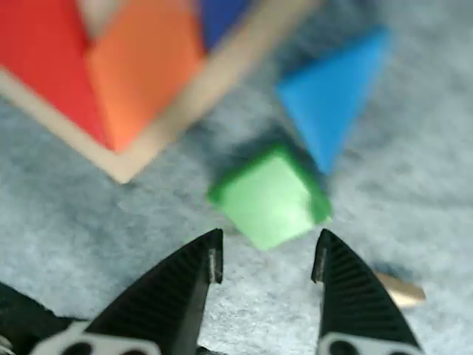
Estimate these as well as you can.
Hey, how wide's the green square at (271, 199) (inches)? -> 1.4 inches.
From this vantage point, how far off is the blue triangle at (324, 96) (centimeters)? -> 9.9 centimeters.
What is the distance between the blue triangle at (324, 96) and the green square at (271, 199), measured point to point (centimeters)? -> 4.2 centimeters.
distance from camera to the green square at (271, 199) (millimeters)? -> 123 millimeters.
